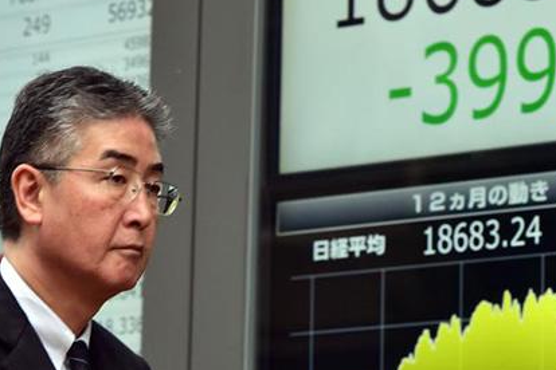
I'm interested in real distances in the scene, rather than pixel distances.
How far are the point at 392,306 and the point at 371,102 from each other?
0.54m

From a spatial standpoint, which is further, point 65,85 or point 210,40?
point 210,40

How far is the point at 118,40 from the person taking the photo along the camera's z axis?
30.1 ft

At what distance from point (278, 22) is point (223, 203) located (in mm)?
505

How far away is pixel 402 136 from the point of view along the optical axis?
27.1 feet

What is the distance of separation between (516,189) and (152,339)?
135 cm

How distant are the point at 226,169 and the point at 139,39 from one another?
0.64 m

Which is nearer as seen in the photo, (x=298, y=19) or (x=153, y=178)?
(x=153, y=178)

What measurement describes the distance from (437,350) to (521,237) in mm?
365

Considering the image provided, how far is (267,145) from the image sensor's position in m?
8.59

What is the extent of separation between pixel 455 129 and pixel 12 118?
2703 mm

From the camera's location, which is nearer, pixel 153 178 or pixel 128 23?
pixel 153 178

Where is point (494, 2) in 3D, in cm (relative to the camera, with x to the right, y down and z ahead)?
(54, -46, 813)

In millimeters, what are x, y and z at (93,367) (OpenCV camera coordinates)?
(-320, 318, 5640)

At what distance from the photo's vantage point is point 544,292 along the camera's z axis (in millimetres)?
7820

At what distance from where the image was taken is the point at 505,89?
8.04 meters

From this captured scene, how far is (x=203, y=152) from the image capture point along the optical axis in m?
8.77

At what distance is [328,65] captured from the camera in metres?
8.48

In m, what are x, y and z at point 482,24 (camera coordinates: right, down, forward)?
(0.51, -0.40, 8.14)

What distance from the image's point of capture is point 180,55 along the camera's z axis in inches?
351

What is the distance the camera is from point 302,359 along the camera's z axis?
834 centimetres
